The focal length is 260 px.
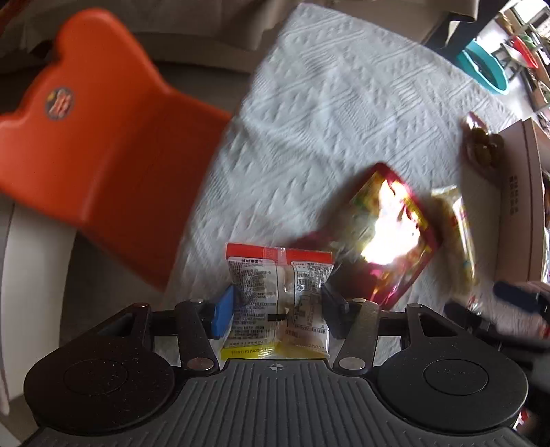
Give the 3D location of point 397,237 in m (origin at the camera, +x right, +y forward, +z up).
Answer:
(0.099, 0.193, -0.008)

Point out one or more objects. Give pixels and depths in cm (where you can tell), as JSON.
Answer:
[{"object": "small clear packet", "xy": [278, 299]}, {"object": "long clear noodle bag", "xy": [454, 234]}, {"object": "teal bowl", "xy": [488, 69]}, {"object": "cardboard box", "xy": [519, 193]}, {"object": "dark-filled candy bag", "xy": [481, 144], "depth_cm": 21.8}, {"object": "orange chair", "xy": [96, 138], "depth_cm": 35.0}]

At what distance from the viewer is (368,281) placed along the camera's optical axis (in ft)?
0.607

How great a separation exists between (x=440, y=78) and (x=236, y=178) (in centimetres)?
28.8

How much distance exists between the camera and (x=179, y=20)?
47.9cm

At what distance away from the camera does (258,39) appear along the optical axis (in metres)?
0.468

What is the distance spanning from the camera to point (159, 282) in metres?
0.393

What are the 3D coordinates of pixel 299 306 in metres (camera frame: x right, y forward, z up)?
(0.013, 0.139, -0.044)

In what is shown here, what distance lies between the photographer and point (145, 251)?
39.9cm

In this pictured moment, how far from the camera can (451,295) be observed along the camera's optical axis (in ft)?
0.668

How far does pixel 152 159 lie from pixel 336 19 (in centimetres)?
37.7

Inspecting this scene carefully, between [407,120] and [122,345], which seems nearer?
[122,345]

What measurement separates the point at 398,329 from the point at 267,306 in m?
0.073

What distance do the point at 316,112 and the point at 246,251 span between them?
14.3 cm

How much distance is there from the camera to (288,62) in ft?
0.723

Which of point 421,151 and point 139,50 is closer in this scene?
point 421,151

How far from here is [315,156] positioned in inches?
8.17

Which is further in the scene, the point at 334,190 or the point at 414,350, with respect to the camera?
the point at 334,190
